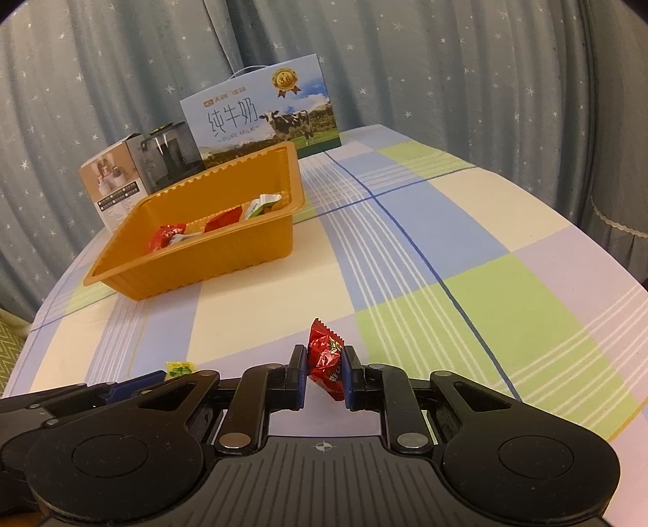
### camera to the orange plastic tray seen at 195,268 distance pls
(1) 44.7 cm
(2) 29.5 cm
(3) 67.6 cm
(2) 29.5 cm

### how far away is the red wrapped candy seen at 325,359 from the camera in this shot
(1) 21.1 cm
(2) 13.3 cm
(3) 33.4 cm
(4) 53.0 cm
(2) 13.3 cm

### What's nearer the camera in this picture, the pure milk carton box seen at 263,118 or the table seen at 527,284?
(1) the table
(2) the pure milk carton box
(1) the table

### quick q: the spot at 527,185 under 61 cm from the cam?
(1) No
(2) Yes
(1) No

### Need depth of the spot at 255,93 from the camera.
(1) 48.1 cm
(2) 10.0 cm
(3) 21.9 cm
(1) 48.1 cm

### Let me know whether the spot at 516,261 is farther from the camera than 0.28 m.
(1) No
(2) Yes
(1) No

